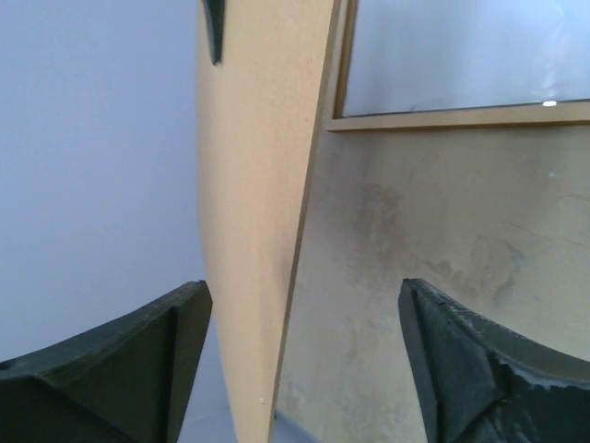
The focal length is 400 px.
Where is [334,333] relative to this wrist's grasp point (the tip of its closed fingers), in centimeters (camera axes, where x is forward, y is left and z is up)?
(43.2, -5.4, -13.9)

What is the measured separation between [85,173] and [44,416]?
0.592 meters

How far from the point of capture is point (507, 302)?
38.1 centimetres

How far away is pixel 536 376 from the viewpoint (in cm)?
6.2

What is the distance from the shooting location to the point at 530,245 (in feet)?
1.202

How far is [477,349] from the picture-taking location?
0.085m

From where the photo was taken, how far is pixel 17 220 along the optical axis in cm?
55.3

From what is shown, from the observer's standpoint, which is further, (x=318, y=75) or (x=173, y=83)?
(x=173, y=83)

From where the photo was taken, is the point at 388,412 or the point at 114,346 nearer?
the point at 114,346

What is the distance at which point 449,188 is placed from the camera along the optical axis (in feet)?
1.447

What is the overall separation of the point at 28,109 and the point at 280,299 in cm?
54.7

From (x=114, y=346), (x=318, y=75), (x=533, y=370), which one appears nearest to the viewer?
(x=533, y=370)

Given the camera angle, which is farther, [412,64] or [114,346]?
[412,64]

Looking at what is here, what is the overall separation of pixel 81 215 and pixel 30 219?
0.060 m

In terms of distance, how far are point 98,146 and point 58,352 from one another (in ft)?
1.894

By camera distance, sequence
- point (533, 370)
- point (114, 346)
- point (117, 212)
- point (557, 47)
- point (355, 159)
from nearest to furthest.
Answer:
point (533, 370) → point (114, 346) → point (557, 47) → point (355, 159) → point (117, 212)

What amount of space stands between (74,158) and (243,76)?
1.521 feet

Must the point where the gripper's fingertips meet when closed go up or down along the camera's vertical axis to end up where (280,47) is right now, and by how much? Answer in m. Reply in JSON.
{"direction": "up", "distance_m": 0.093}

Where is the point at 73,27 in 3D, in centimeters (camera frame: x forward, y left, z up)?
(56.5, 30.2, 26.6)

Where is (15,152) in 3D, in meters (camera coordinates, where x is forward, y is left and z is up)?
(0.544, 0.364, 0.090)

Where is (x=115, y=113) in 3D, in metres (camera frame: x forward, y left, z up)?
(0.607, 0.264, 0.159)

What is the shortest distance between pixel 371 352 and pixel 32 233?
1.593 ft

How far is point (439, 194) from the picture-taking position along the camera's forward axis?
45.1 cm

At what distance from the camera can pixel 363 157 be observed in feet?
1.809

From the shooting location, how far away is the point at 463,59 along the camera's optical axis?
1.421 ft

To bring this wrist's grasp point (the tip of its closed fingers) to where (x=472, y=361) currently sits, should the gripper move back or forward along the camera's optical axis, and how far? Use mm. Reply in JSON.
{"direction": "back", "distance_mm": 59}

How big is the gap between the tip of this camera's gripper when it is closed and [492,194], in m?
0.328
